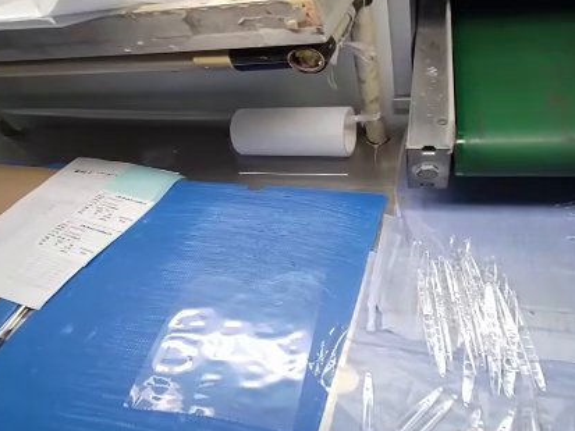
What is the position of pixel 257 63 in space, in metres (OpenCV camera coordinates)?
(-0.024, -0.168, 0.355)

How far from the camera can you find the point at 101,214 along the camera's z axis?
2.112 ft

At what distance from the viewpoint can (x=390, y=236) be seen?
48.6 cm

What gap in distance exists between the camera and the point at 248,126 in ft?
1.986

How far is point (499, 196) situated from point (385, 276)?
191mm

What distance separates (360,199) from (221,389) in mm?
311

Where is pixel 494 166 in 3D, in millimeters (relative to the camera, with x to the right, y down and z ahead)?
(194, -61, 392)

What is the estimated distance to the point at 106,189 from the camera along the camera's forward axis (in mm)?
686

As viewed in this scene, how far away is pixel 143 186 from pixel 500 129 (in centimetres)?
50.4

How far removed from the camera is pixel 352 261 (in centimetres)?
48.6

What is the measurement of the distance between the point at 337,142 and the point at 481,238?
0.241 meters

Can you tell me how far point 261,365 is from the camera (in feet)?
1.414

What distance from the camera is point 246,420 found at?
15.79 inches

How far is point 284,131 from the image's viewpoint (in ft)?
1.943

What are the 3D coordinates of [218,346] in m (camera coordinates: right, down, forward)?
(-0.067, 0.172, 0.455)

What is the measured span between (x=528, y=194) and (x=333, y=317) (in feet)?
0.946

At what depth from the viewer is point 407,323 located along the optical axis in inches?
16.41
